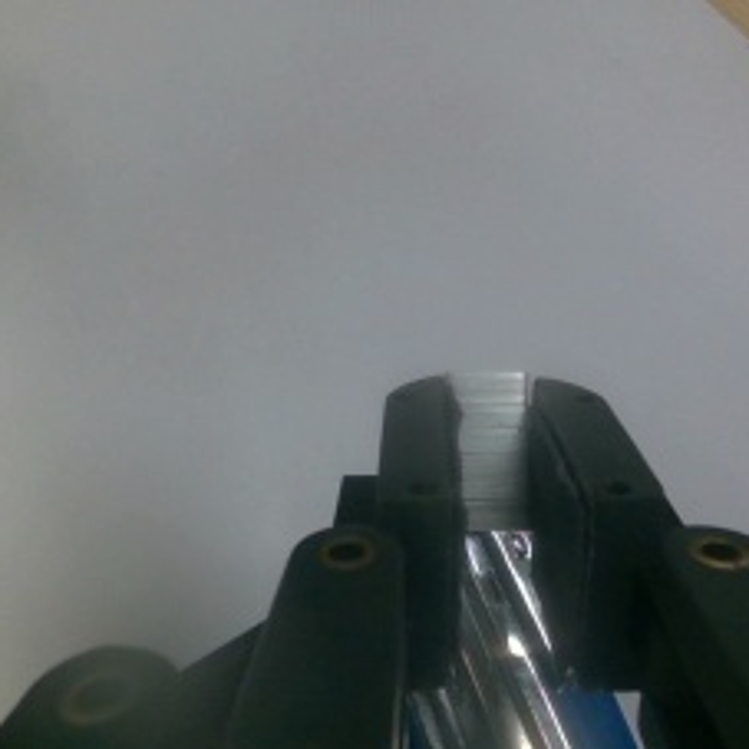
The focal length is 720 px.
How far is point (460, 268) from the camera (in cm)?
22.2
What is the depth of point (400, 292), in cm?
21.6
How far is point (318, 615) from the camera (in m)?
0.062
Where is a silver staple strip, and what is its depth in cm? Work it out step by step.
Location: (486, 433)
Endpoints: (488, 374), (488, 529)
Apparent size = 529 − 374 = 155 px
True size ≈ 2.3 cm
Distance from the camera = focal length × true size / apparent size = 720 × 2.3 / 155 = 10.7 cm
